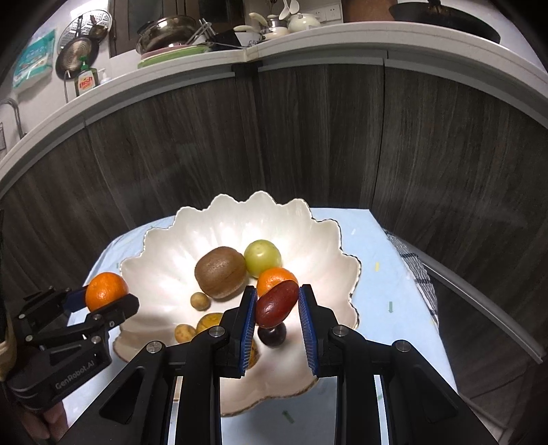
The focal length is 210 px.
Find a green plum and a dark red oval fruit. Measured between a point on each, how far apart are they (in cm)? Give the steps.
Green plum: pixel (261, 255), depth ≈ 25.0 cm
Dark red oval fruit: pixel (276, 303), depth ≈ 10.9 cm
Difference across the image ≈ 2.3 cm
Depth difference = 25.0 - 10.9 = 14.1 cm
Straight-line distance = √(difference across the image² + depth difference²) = √(2.3² + 14.1²) = 14.3 cm
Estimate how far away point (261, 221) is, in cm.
30.9
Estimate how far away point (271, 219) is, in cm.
30.4
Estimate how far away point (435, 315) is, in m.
0.20
